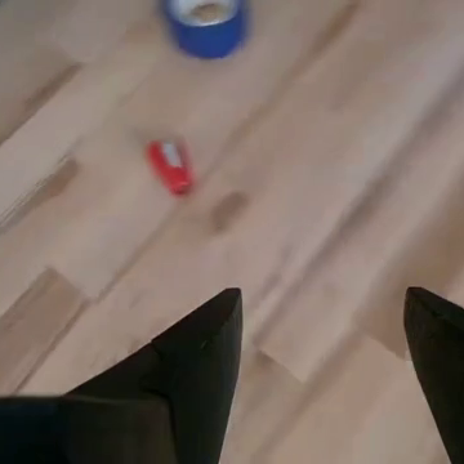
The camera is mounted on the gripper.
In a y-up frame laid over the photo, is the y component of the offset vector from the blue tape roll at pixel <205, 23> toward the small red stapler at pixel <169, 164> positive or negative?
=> negative
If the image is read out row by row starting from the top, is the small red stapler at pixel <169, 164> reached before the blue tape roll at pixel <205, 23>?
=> no
